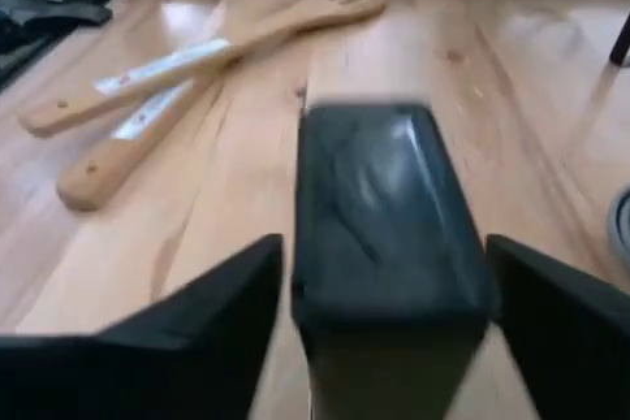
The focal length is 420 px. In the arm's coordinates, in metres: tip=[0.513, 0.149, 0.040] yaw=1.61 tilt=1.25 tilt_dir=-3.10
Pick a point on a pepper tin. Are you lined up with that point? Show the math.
Pepper tin: at (383, 233)
Going straight down, the gripper lands at: (388, 259)
Offset right in the image ≈ -0.004 m
Offset up in the image ≈ -0.018 m, ignoring height (the point only appears above the landing spot because of the viewpoint)
Image right, in the arm's axes = (cos(yaw), sin(yaw)) = (cos(1.61), sin(1.61)) = (-0.039, 0.999)
Image up, in the arm's axes = (-sin(yaw), cos(yaw)) = (-0.999, -0.039)
Move = offset right × image right + offset up × image up = -0.004 × (-0.039, 0.999) + (-0.018) × (-0.999, -0.039) = (0.018, -0.003) m
Goal = tip + move = (0.513, 0.149) + (0.018, -0.003) = (0.531, 0.146) m
Distance to move = √(0.018² + (-0.003)²) = 0.018 m
Lined up (within 0.02 m)? 0.018 < 0.02, so yes
